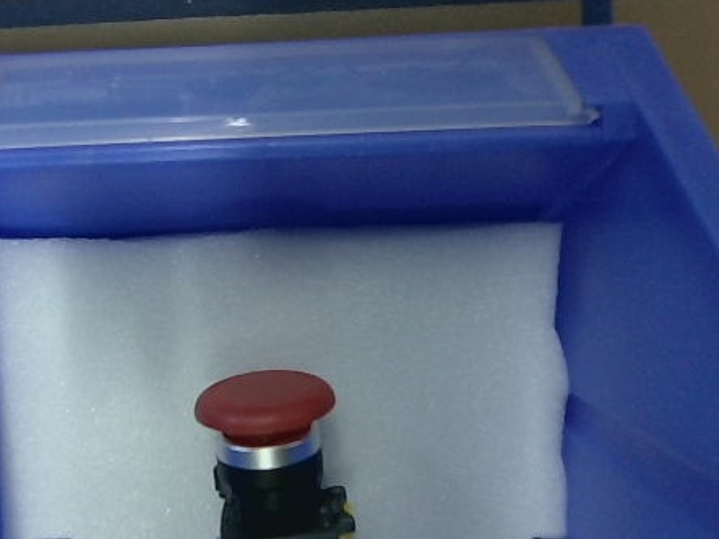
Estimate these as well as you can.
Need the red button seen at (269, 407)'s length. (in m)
Looks like 0.037 m.
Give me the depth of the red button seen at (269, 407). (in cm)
That's 19.9 cm.
